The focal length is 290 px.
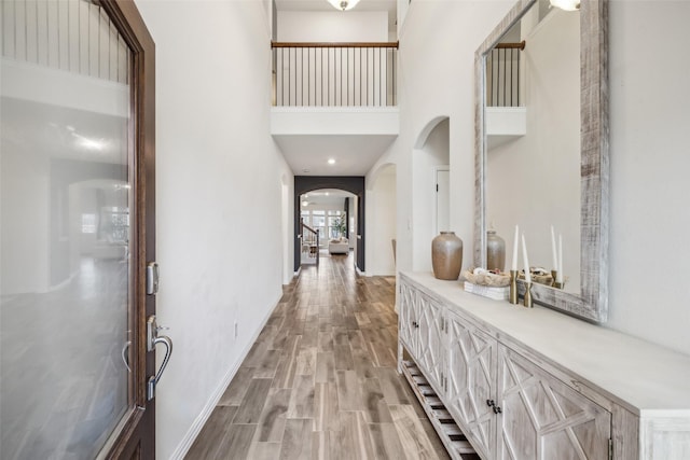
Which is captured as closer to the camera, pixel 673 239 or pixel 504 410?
pixel 673 239

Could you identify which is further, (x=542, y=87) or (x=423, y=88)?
(x=423, y=88)

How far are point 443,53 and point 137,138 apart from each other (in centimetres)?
262

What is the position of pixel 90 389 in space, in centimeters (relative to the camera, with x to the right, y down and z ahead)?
(-72, 45, 81)

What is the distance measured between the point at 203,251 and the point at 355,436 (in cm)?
145

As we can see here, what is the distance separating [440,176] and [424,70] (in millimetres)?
1162

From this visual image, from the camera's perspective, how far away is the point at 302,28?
597 cm

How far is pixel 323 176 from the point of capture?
7.36m

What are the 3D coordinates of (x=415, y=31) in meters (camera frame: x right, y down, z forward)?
(0.83, -2.33, 3.39)

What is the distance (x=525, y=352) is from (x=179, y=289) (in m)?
1.57

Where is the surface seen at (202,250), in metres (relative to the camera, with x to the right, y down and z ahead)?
(-0.88, 0.13, 1.78)

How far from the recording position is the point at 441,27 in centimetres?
263

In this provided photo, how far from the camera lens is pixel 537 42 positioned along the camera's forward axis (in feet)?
4.84

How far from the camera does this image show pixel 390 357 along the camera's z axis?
2.75m

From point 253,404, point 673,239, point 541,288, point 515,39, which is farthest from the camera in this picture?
point 253,404

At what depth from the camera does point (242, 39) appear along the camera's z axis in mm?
2639

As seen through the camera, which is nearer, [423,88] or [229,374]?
[229,374]

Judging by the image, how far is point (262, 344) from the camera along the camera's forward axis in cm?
301

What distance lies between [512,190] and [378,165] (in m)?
3.79

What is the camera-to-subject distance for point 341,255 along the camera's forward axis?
11773 millimetres

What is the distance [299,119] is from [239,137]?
5.51 feet

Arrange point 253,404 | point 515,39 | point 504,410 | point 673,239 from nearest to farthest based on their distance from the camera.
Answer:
point 673,239 → point 504,410 → point 515,39 → point 253,404

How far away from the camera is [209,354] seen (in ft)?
6.17
